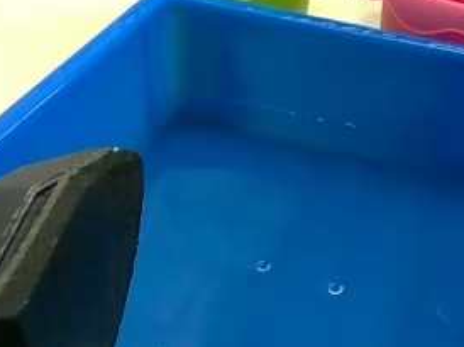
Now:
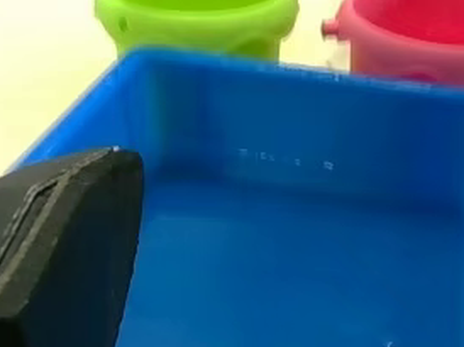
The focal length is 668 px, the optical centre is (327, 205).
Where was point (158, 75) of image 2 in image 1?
[180, 19]
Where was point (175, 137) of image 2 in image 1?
[194, 86]
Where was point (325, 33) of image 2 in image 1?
out of view
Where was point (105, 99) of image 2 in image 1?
[124, 37]
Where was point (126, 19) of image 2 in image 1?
out of view
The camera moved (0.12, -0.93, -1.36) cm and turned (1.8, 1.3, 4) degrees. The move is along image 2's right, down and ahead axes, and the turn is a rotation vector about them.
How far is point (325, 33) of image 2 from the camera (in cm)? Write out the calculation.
Match in image 1: out of view, so can't triangulate
Depth by eye ≈ 37.1 cm
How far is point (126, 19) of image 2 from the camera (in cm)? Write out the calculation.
Match in image 1: out of view, so can't triangulate
Depth by eye ≈ 34.1 cm
